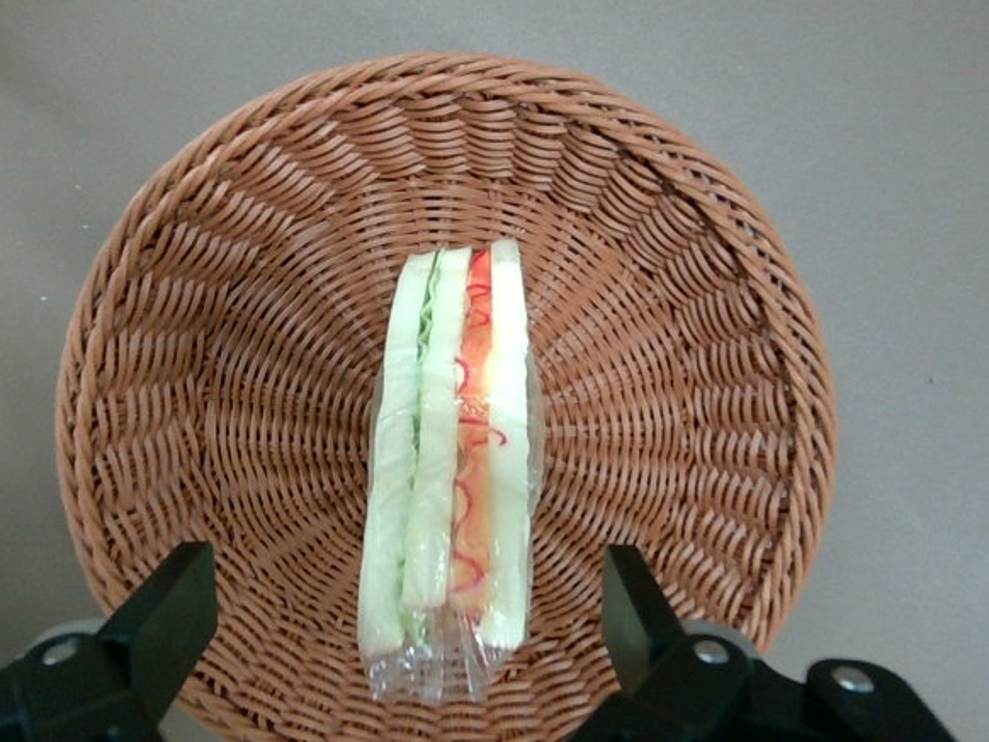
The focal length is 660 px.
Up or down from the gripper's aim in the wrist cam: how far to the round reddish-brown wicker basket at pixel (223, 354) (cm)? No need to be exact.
3 cm up

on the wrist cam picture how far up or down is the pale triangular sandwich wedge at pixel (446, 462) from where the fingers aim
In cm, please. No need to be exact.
1 cm up

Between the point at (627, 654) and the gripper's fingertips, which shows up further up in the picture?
The gripper's fingertips

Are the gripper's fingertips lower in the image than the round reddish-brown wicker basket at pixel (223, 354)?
Yes

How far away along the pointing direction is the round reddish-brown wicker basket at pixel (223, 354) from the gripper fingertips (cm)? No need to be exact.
Around 13 cm

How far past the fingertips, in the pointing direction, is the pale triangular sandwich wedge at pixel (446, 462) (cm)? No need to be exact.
Around 4 cm

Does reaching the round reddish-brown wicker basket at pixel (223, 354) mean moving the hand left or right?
Left

